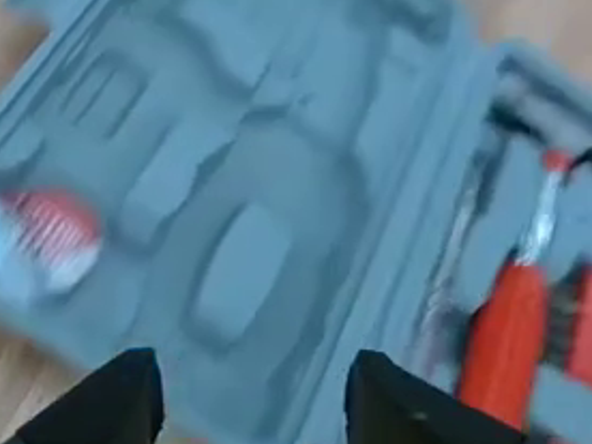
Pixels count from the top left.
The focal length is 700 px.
Identify the one closer to the camera: the point at [142, 417] or the point at [204, 294]. Reply in plain English. For the point at [142, 417] versus the point at [204, 294], closer to the camera is the point at [142, 417].
How far is the point at [198, 256] from me, looking through this camera? Roughly is fine. Reply in plain English. By my estimate, the point at [198, 256] is 0.21 m from the camera.
Give me the depth of the point at [241, 84]. Roughly is fine. Reply in plain English. The z-distance from the camera to the point at [241, 84] is 0.24 m.
